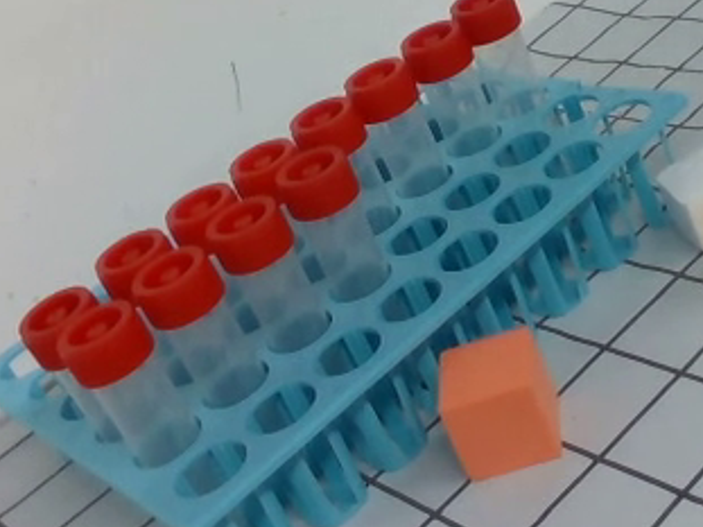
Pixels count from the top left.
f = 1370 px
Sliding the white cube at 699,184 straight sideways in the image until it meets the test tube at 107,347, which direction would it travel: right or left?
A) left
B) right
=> A)
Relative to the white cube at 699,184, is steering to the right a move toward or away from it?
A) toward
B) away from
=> A)
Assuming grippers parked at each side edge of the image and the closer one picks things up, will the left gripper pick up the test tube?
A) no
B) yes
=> B)
